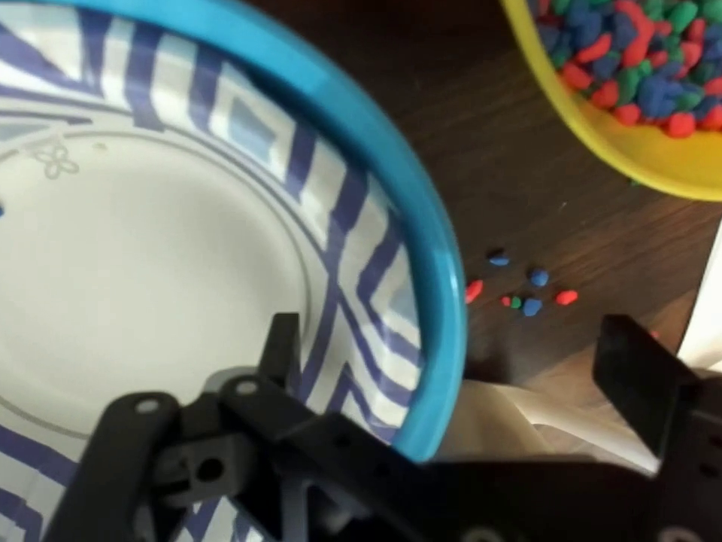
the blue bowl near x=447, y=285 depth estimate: 5 inches
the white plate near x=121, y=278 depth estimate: 6 inches
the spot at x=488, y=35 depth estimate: 7 inches
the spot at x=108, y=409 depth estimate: 4 inches
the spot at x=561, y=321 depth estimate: 9 inches
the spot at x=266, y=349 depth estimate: 5 inches
